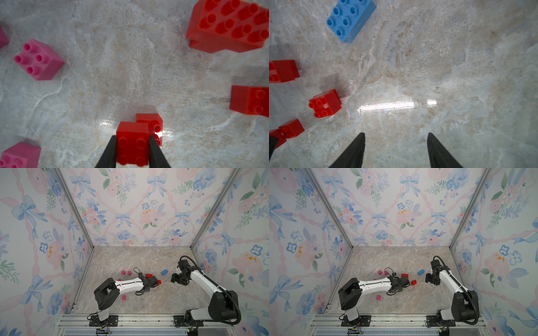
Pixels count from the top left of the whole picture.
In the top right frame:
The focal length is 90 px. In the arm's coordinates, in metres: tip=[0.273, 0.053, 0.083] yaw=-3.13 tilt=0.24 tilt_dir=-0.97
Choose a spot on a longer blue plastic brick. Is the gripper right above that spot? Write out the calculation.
Longer blue plastic brick: at (350, 19)
Where the gripper would land: (404, 103)
Error right in the image ~ -0.070 m
Error up in the image ~ 0.117 m
Image right, in the arm's axes = (cos(yaw), sin(yaw)) = (cos(-3.13), sin(-3.13)) = (-1.000, -0.012)
Image up, in the arm's axes = (-sin(yaw), cos(yaw)) = (0.012, -1.000)
Move = error right * image right + error up * image up = -0.070 * (-1.000, -0.012) + 0.117 * (0.012, -1.000) = (0.071, -0.116) m
Target = tip + move = (0.273, 0.053) + (0.071, -0.116) = (0.344, -0.063) m
Distance to move = sqrt(0.071**2 + (-0.116)**2) = 0.136 m
Lined up (within 0.02 m)? 0.136 >= 0.02, so no
